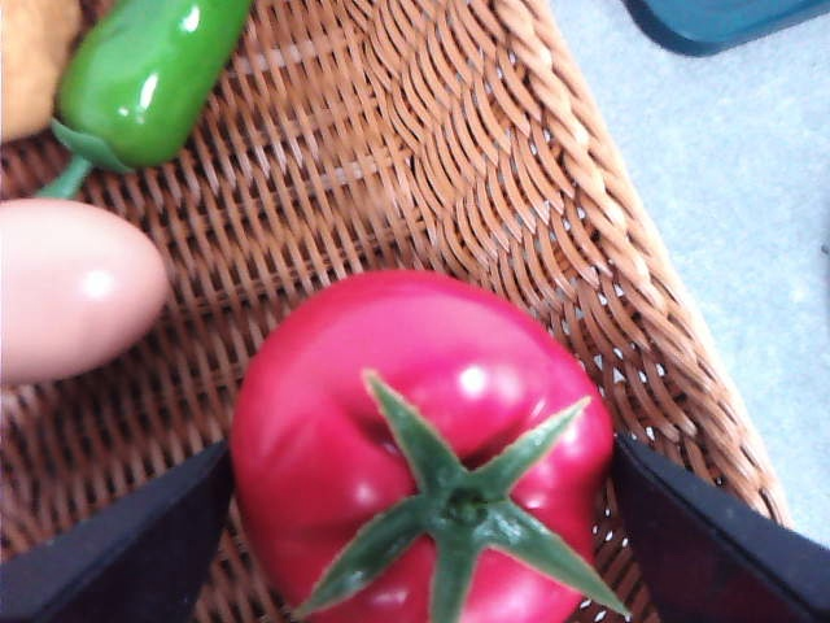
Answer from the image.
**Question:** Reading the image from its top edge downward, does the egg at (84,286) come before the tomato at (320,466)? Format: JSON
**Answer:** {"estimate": "yes"}

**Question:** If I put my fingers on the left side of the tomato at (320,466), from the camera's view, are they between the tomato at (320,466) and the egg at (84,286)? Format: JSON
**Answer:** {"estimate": "yes"}

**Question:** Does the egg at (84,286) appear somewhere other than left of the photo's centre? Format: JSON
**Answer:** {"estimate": "no"}

